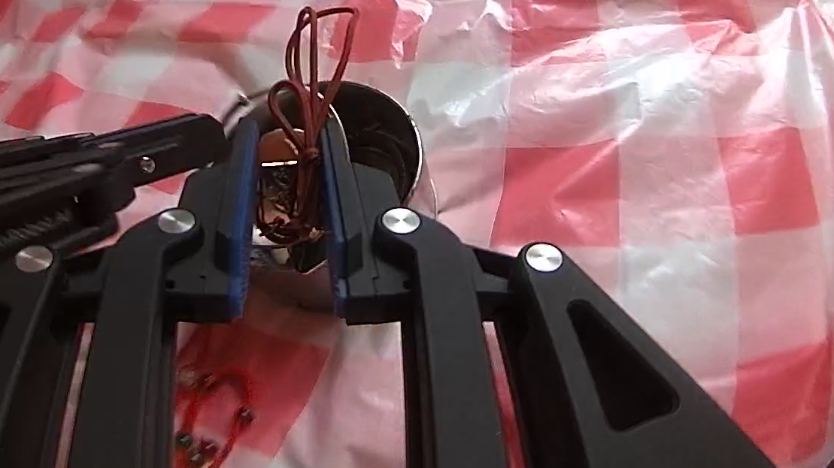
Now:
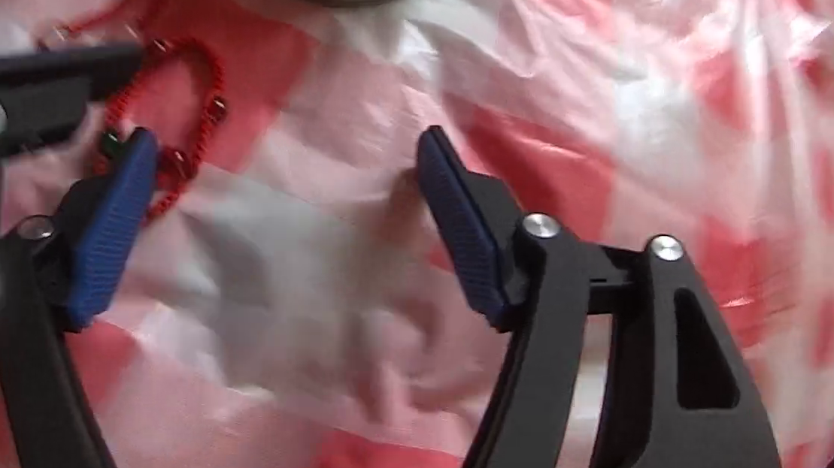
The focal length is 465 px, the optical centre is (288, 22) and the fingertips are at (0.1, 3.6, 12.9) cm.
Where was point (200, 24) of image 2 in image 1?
[238, 357]
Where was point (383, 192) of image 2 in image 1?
[381, 458]
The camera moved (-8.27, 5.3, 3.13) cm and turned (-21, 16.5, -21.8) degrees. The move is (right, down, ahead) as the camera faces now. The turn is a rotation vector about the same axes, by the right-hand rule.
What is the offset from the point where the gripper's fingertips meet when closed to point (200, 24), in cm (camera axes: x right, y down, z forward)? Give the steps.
In image 1: (238, 357)
Lens distortion: too large to triangulate
Estimated depth ≈ 14.8 cm
Right of the camera = (x − centre x) × depth / focal length = (200 − 288) × 14.8 / 465 = -2.8 cm
Down from the camera = (y − centre y) × depth / focal length = (24 − 22) × 14.8 / 465 = 0.1 cm
From the fingertips = (right, down, depth) − fingertips = (-2.8, 0.1, 14.8) − (0.1, 3.6, 12.9) = (-2.9, -3.5, 1.9) cm
If I closed now, would that point be between the fingertips? no
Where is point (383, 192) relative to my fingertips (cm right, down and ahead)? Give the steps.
In image 1: (381, 458)
Lens distortion: too large to triangulate
Estimated depth ≈ 12.1 cm
Right of the camera ≈ 2.6 cm
Down from the camera ≈ 4.7 cm
From the fingertips = (right, down, depth) − fingertips = (2.6, 4.7, 12.1) − (0.1, 3.6, 12.9) = (2.5, 1.1, -0.8) cm
If I closed now, would that point be between the fingertips? maybe
